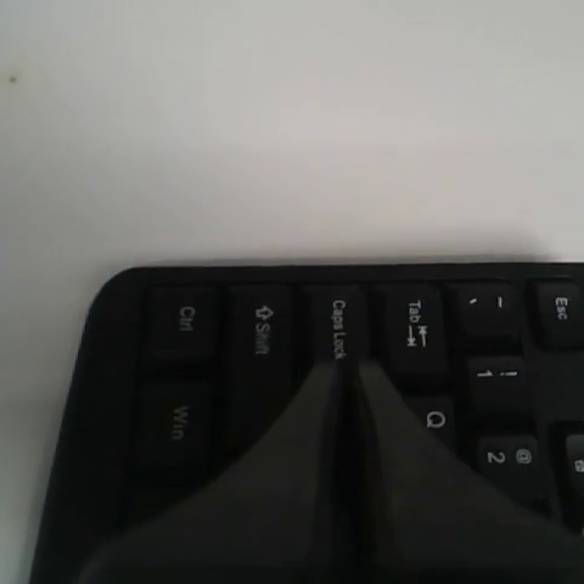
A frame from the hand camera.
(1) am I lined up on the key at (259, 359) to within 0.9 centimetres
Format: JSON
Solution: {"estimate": false}
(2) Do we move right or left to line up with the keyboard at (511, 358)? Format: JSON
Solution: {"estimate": "right"}
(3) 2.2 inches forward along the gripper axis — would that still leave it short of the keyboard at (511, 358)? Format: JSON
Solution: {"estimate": false}
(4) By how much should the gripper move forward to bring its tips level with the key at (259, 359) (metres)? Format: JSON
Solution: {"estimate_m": 0.027}
